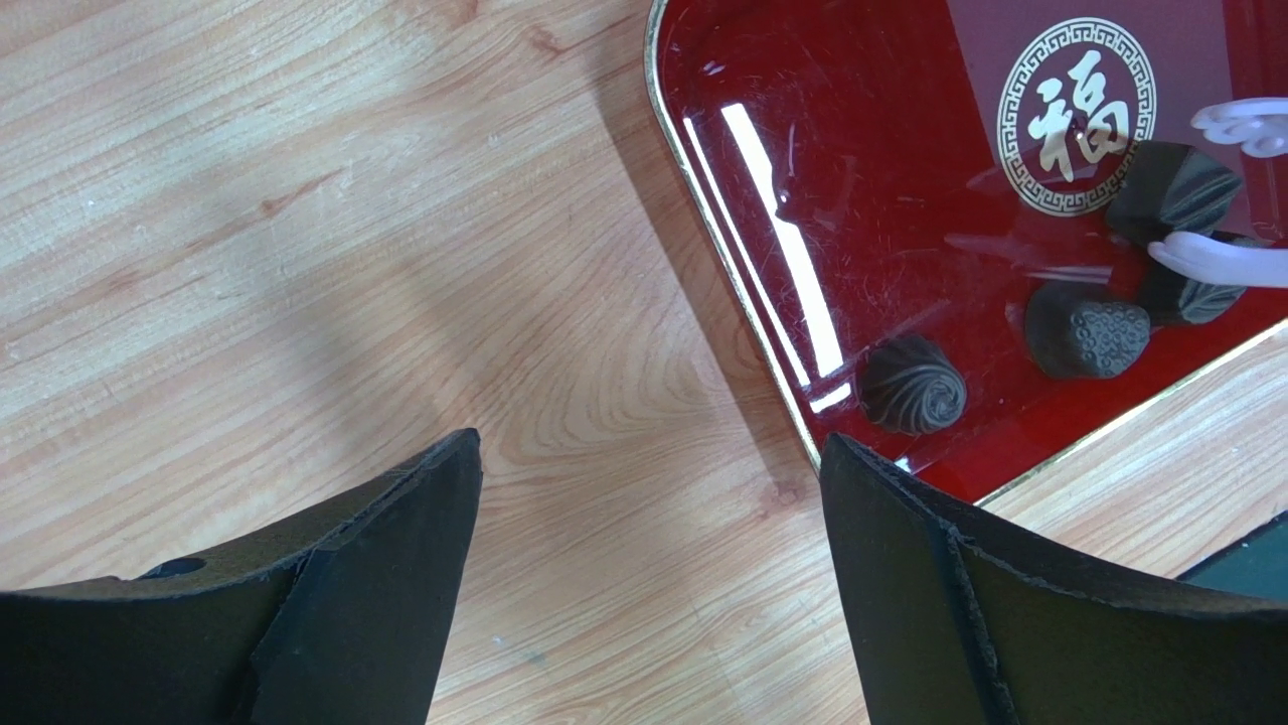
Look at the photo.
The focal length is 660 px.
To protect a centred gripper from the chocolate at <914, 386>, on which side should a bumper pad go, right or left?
Right
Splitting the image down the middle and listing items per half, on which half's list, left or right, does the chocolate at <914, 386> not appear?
Left
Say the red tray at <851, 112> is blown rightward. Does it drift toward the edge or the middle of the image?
The edge
